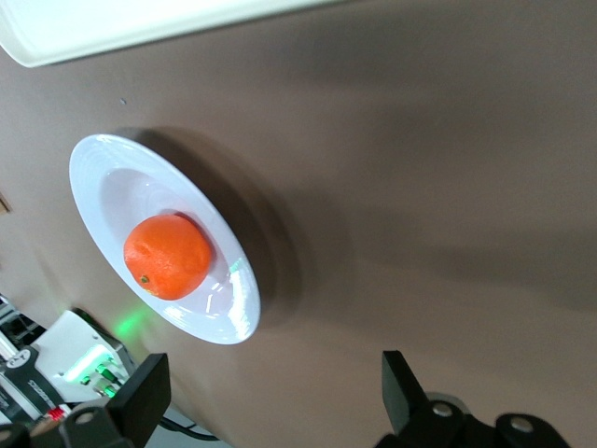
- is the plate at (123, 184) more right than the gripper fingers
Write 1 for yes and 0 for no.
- 0
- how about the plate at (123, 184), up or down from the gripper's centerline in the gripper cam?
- up
